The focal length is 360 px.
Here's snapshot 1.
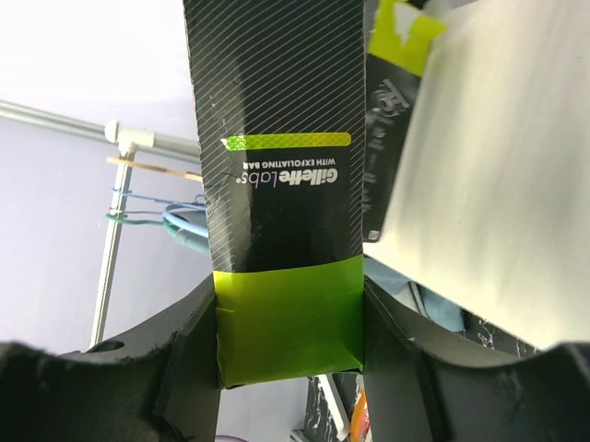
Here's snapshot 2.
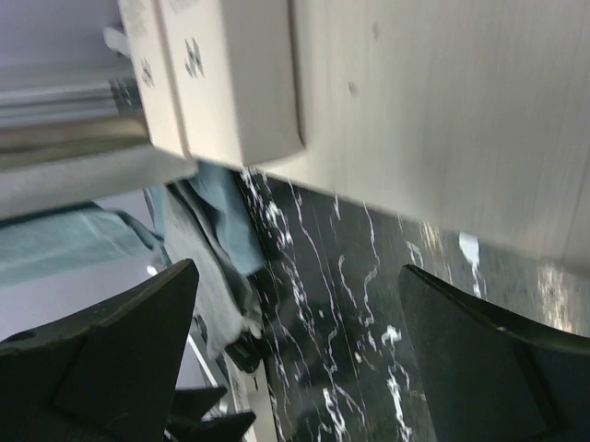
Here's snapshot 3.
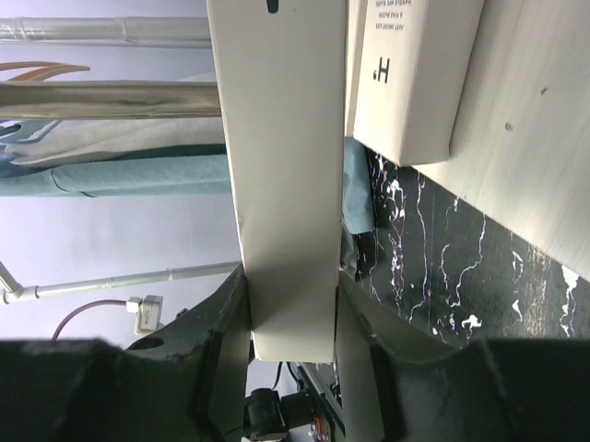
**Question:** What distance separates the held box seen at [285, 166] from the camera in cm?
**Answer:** about 10.2 centimeters

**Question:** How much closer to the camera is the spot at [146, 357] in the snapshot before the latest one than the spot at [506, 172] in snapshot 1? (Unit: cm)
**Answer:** 10.6 centimeters

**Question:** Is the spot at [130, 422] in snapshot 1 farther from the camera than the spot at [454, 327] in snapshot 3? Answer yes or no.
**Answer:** no

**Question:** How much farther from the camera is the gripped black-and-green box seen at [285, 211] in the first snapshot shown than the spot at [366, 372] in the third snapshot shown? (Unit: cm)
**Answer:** 2.4 centimeters

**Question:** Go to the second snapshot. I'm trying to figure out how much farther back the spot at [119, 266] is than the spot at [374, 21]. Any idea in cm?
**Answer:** about 67.9 centimeters

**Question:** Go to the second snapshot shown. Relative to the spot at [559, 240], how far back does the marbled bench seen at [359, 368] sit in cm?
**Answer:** about 20.4 centimeters

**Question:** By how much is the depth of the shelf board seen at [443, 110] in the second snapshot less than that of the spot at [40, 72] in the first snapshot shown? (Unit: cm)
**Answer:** 55.3 centimeters

